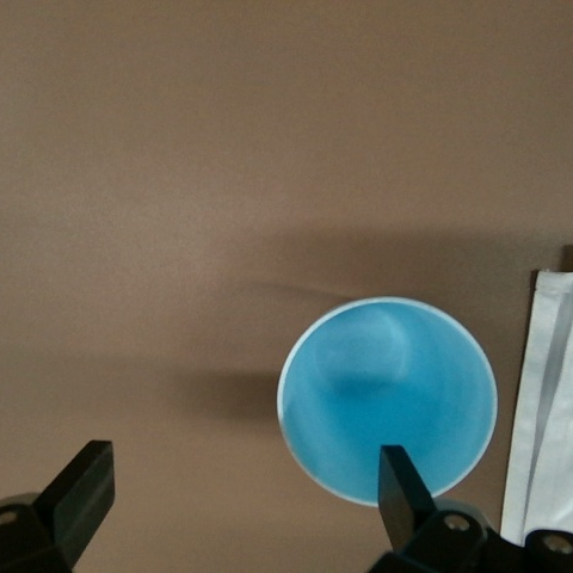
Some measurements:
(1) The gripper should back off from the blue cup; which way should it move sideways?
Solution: left
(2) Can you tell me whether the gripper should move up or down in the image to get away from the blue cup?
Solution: down
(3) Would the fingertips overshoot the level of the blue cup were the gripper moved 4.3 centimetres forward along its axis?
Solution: nope
